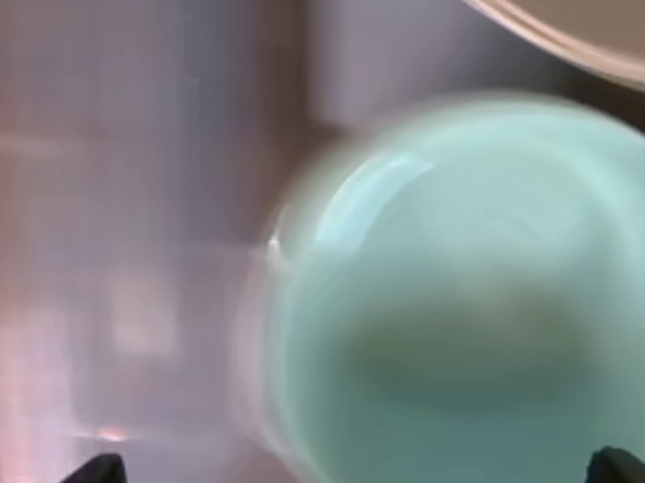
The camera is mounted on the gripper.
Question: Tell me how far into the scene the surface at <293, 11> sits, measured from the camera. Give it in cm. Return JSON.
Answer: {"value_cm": 23.8}

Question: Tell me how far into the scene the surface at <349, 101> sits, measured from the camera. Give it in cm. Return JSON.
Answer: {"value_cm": 24.6}

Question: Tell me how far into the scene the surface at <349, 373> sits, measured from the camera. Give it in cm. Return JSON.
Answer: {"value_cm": 23.6}

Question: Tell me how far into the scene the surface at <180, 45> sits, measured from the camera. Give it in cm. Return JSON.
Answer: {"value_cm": 24.4}

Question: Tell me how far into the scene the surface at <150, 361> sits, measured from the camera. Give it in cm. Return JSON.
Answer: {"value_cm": 28.0}

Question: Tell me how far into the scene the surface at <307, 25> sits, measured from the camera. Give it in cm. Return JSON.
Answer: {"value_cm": 23.9}

